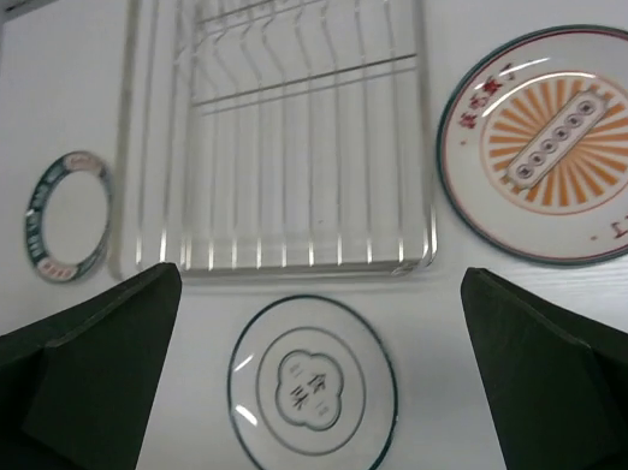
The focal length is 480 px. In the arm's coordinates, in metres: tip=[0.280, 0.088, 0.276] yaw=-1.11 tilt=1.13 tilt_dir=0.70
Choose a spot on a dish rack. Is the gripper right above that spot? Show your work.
Dish rack: pixel (280, 159)
Where the gripper would land: (470, 299)
Error right in the image: about -0.189 m
Error up in the image: about 0.154 m
Image right, in the arm's axes = (cos(yaw), sin(yaw)) = (cos(-1.11), sin(-1.11)) = (0.445, -0.896)
Image up, in the arm's axes = (-sin(yaw), cos(yaw)) = (0.896, 0.445)
Move = error right * image right + error up * image up = -0.189 * (0.445, -0.896) + 0.154 * (0.896, 0.445) = (0.054, 0.238) m
Target = tip + move = (0.280, 0.088) + (0.054, 0.238) = (0.334, 0.326) m
Distance to move = sqrt(0.054^2 + 0.238^2) = 0.244 m
Lined up (within 0.02 m)? 0.244 >= 0.02, so no
